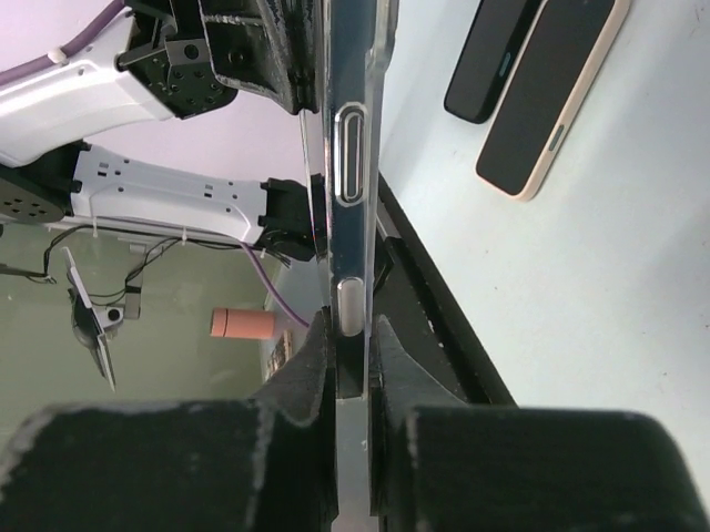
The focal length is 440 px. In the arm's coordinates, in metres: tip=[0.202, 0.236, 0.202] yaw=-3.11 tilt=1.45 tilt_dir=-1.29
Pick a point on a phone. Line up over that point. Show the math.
Phone: at (570, 38)
Spot straight below the gripper: (678, 361)
Error right in the picture ≈ 0.003 m
Error up in the picture ≈ 0.225 m
Picture right, in the arm's axes = (cos(yaw), sin(yaw)) = (cos(-3.11), sin(-3.11)) = (-1.000, -0.032)
Picture up, in the arm's axes = (-sin(yaw), cos(yaw)) = (0.032, -1.000)
Move = error right × picture right + error up × picture up = 0.003 × (-1.000, -0.032) + 0.225 × (0.032, -1.000) = (0.004, -0.225) m
New position = tip + move = (0.202, 0.236) + (0.004, -0.225) = (0.206, 0.011) m
Length of the move = √(0.004² + (-0.225)²) = 0.225 m
Lined up before the move (within 0.02 m)? 0.225 ≥ 0.02, so no
